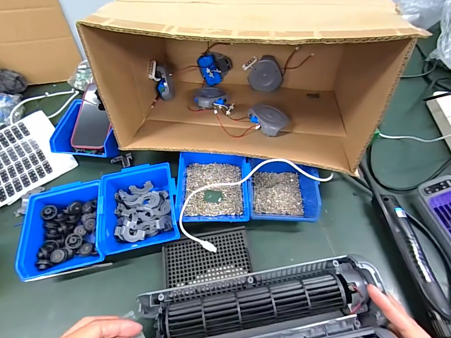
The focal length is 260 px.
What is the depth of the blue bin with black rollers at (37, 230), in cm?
44.2
